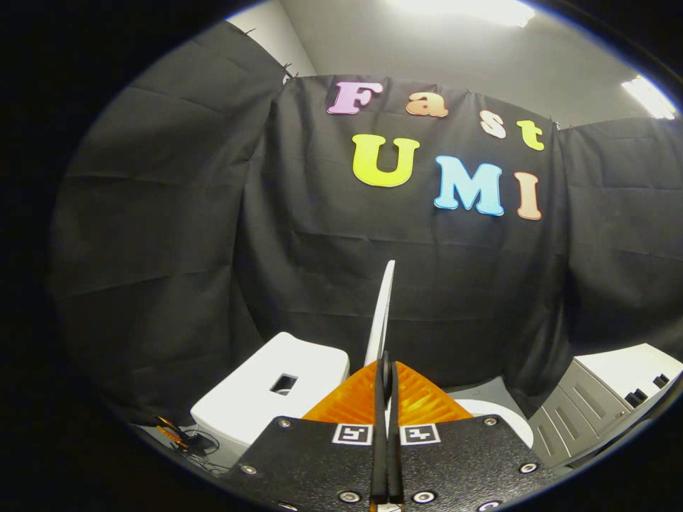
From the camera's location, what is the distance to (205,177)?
0.814m

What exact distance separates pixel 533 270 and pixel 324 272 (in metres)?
1.090

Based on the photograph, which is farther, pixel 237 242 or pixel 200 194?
pixel 237 242

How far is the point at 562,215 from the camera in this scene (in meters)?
0.860

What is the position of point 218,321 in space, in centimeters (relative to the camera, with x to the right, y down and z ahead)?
(-51.9, 29.1, 82.6)

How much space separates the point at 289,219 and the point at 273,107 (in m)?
0.851

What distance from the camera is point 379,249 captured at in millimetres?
1008

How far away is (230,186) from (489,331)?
1.513 metres

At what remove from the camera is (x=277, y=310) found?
102.9cm

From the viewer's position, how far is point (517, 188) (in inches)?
36.81

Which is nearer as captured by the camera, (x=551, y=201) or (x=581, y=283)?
(x=581, y=283)

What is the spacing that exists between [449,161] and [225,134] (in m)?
1.124

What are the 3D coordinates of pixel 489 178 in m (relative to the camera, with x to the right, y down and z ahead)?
(0.732, -0.479, 0.956)

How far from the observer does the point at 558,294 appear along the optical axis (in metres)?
0.862

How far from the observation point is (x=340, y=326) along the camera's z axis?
1023 millimetres

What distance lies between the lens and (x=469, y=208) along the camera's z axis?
966 millimetres

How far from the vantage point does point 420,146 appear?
101.9 centimetres

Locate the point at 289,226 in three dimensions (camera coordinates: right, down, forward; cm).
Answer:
(-24.0, -15.3, 104.4)

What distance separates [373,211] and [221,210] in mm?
683

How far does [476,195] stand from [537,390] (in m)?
1.389

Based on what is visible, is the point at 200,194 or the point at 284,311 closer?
the point at 200,194
